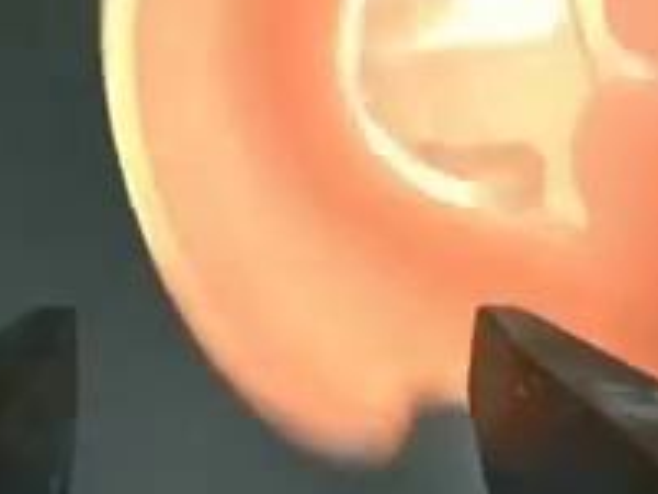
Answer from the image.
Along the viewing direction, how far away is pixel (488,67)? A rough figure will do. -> about 21 cm
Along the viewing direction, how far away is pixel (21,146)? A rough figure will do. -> about 22 cm
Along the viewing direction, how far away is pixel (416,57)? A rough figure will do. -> about 21 cm
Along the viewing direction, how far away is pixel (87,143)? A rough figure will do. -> about 22 cm
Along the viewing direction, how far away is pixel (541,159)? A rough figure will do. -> about 21 cm
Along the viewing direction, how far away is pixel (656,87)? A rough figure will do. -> about 21 cm
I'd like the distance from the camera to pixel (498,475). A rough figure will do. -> about 10 cm
